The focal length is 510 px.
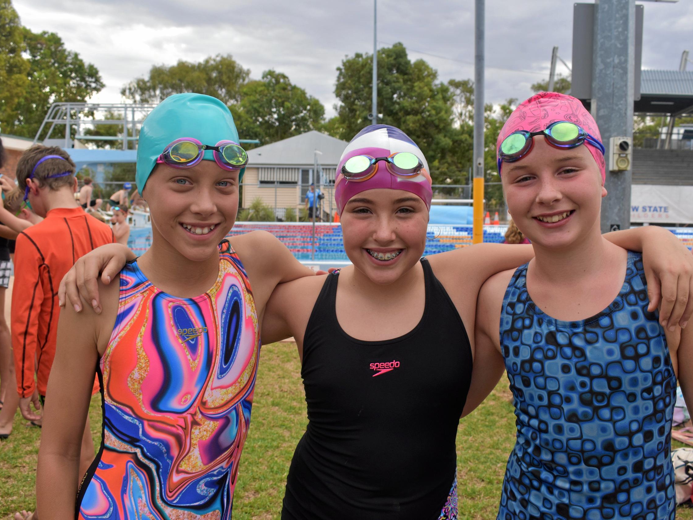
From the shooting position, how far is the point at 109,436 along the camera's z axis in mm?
1803

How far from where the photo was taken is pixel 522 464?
1.83 m

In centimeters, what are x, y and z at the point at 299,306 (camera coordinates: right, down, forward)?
(-19, 19, 212)

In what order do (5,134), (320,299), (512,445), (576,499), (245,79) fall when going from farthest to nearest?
(245,79), (5,134), (512,445), (320,299), (576,499)

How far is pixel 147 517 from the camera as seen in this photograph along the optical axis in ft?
5.75

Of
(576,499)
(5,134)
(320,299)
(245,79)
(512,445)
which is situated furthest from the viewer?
(245,79)

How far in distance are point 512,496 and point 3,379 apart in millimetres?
5423

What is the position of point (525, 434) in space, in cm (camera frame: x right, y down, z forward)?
(64, 62, 182)

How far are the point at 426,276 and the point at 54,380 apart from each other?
1414 millimetres

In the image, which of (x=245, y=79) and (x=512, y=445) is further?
(x=245, y=79)

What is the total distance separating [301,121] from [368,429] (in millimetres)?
53580

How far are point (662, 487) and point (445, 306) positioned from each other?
0.94m

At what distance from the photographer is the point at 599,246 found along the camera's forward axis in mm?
1846

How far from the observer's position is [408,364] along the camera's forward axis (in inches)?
73.8

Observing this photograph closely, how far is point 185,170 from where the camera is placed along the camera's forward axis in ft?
5.94

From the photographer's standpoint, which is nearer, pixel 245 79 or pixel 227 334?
pixel 227 334

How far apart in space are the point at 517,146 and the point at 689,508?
3.80 m

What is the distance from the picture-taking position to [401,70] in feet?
133

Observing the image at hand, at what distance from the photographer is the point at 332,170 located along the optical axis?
1268 inches

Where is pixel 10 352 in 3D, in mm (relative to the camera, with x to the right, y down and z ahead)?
(-3435, 944, 5279)

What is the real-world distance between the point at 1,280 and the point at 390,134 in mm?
5614

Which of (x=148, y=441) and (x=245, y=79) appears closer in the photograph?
(x=148, y=441)

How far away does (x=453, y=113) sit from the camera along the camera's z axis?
48.7 meters
